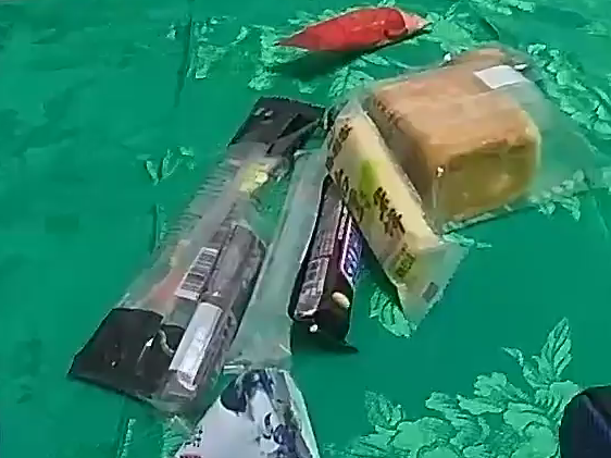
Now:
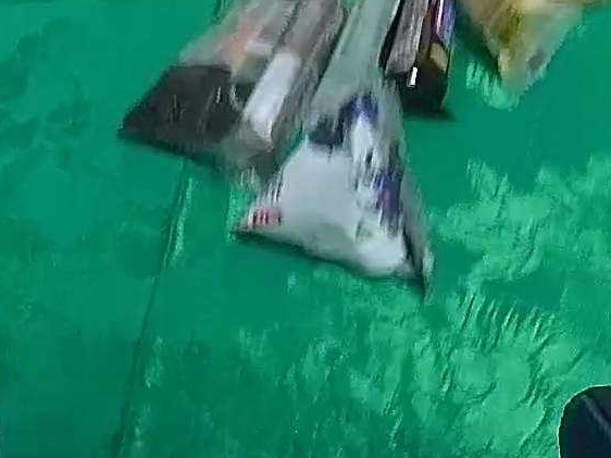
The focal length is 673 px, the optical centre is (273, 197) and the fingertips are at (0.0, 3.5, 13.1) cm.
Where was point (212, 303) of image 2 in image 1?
out of view
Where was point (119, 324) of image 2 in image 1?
out of view
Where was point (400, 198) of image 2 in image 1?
[297, 448]
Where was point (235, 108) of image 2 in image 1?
[166, 354]
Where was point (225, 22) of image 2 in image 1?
[158, 264]
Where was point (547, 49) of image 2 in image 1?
[440, 280]
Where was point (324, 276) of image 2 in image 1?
out of view
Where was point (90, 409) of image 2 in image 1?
out of view
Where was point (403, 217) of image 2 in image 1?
out of view
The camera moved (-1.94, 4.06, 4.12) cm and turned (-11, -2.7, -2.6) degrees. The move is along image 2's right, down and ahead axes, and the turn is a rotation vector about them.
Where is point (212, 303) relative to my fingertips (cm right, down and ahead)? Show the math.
Match in image 1: out of view, so can't triangulate
Estimated depth ≈ 19.1 cm
Right of the camera = (x − centre x) × depth ÷ focal length = (212 − 273) × 19.1 ÷ 673 = -1.7 cm
Down from the camera = (y − centre y) × depth ÷ focal length = (303 − 197) × 19.1 ÷ 673 = 3.0 cm
Offset = (right, down, depth) − fingertips = (-1.7, 3.0, 19.1) − (0.0, 3.5, 13.1) = (-1.7, -0.5, 6.0) cm
Would the fingertips close on that exact spot? no
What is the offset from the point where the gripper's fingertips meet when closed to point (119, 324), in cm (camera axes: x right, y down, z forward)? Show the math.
Match in image 1: out of view, so can't triangulate
Estimated depth ≈ 18.8 cm
Right of the camera ≈ -4.4 cm
Down from the camera ≈ 3.7 cm
Offset = (right, down, depth) − fingertips = (-4.4, 3.7, 18.8) − (0.0, 3.5, 13.1) = (-4.4, 0.2, 5.7) cm
Would the fingertips close on that exact spot? no
